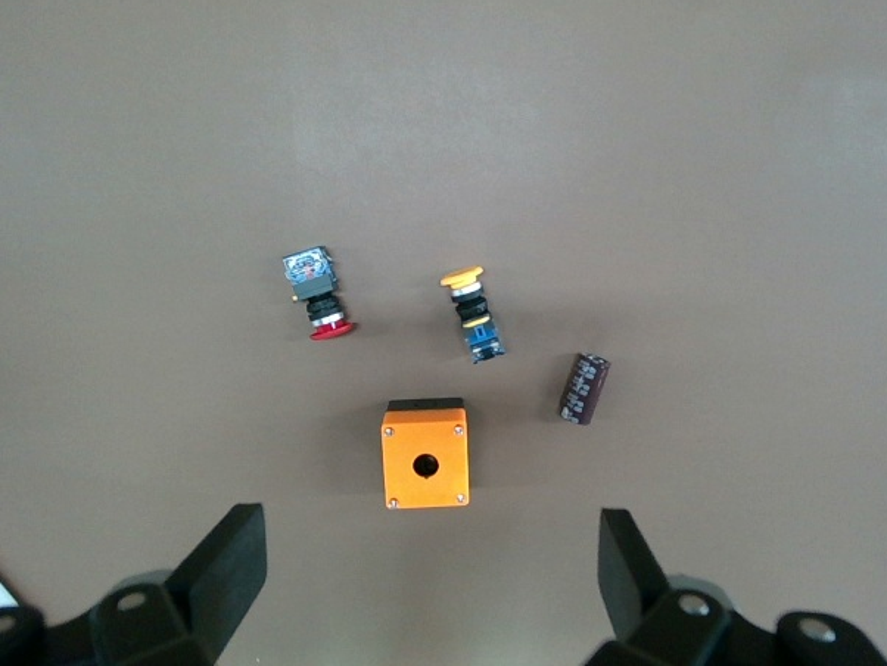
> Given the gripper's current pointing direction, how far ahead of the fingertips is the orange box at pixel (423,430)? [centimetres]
Approx. 31.2 centimetres.
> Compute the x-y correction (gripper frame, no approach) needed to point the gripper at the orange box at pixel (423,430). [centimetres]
You'd move 3.0 centimetres to the left and 7.5 centimetres down.
